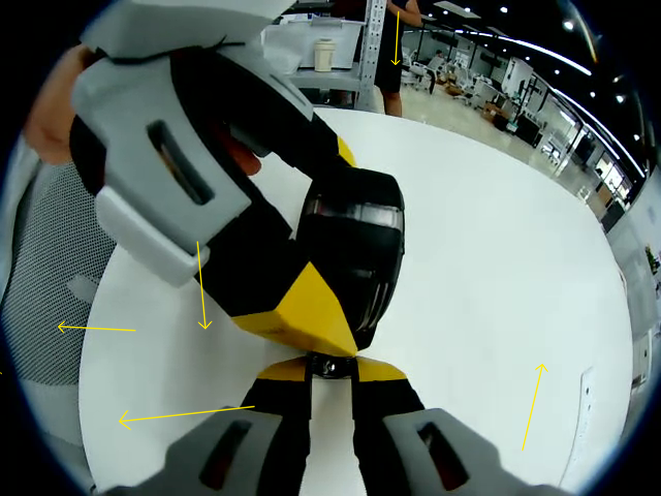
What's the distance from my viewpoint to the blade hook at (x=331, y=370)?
11.2 cm
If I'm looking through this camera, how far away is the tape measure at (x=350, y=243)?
7.9 cm
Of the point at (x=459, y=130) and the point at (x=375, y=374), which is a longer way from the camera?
The point at (x=459, y=130)
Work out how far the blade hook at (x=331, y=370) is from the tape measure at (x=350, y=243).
7.7 cm
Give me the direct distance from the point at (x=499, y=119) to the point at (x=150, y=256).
476.1 cm
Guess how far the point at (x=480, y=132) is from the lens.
231.9 cm
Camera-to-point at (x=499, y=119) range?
259.8 cm
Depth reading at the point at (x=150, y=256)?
3.5 cm
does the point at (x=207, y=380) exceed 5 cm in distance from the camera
Yes
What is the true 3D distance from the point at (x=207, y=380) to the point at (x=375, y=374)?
11.1 cm
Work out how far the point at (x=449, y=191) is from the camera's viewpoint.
22.6 cm
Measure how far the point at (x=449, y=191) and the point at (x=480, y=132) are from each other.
338.7 cm
